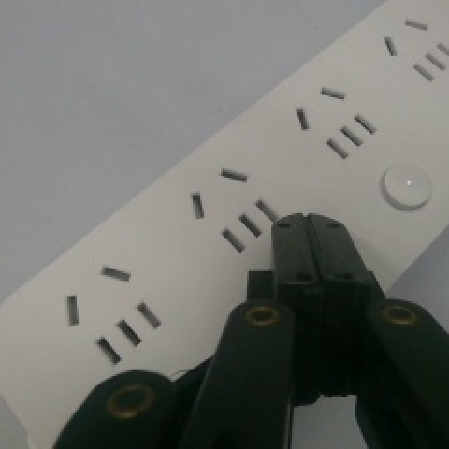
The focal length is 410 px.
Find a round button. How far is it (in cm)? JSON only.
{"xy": [406, 186], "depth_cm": 11.9}
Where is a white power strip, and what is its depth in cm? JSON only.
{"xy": [173, 244], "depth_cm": 11.1}
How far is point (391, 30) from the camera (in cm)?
14.0
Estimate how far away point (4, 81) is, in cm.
16.1
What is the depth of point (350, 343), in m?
0.075
